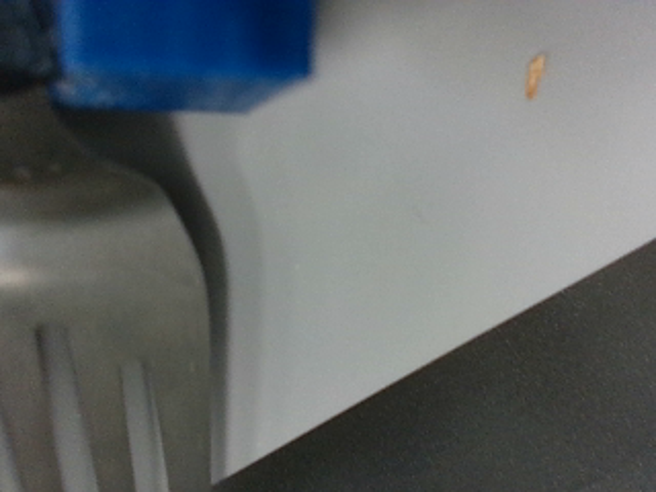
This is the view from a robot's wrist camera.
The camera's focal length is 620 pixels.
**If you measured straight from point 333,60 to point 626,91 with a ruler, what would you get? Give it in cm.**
4.7 cm

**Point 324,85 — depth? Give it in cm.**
8.7 cm

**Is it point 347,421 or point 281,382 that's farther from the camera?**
point 347,421

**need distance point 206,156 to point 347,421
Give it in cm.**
24.9 cm

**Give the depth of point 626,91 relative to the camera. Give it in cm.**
9.7 cm

